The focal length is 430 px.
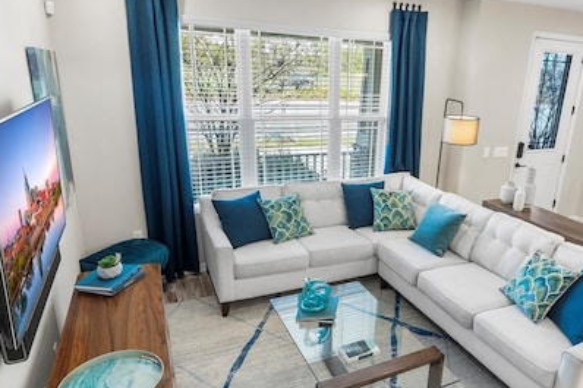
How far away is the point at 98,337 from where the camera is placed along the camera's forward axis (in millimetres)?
2216

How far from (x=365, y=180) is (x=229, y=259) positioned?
158 centimetres

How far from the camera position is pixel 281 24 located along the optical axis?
12.8ft

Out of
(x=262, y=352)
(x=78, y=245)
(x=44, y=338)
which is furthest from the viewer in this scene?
(x=78, y=245)

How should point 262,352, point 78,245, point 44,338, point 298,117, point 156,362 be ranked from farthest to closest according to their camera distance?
point 298,117
point 78,245
point 262,352
point 44,338
point 156,362

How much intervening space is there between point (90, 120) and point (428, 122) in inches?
127

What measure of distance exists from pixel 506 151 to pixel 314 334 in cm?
346

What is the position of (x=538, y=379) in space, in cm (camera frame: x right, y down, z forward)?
(128, 96, 201)

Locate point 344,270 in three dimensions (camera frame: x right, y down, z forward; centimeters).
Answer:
(47, 65, 358)

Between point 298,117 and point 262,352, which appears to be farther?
point 298,117

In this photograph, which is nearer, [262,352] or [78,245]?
[262,352]

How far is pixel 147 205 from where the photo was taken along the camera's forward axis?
3.88 meters

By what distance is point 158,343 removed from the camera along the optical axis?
7.02 feet

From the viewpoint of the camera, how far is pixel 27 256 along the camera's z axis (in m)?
1.75

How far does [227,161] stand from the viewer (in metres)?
4.14

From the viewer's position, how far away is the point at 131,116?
3.74m

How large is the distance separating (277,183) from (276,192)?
0.38 meters

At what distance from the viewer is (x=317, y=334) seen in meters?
2.48

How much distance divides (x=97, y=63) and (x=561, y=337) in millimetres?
3722

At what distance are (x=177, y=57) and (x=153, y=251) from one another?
1.56 meters

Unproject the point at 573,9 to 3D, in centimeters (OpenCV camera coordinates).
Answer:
(309, -203, 432)

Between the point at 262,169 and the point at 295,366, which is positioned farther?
the point at 262,169

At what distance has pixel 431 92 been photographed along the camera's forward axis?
178 inches
